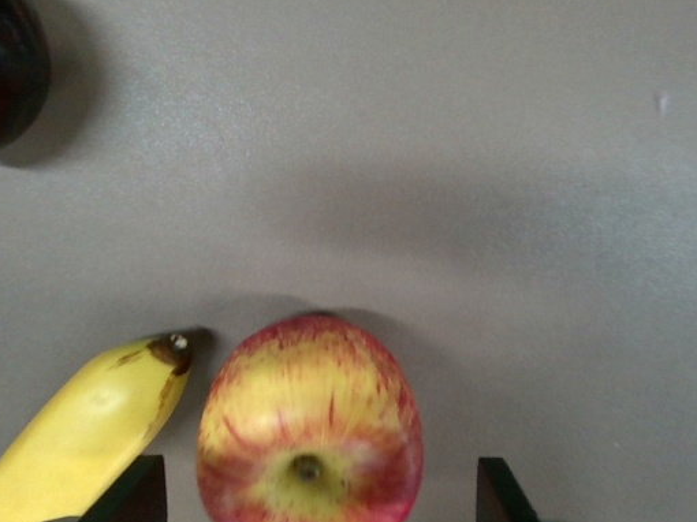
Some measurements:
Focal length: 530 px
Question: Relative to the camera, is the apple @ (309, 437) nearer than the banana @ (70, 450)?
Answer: Yes

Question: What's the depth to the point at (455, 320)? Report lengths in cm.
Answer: 20.1 centimeters

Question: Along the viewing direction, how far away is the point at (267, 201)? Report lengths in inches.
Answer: 7.6 inches

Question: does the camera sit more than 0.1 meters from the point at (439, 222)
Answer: Yes

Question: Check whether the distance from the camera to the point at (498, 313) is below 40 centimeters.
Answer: Yes

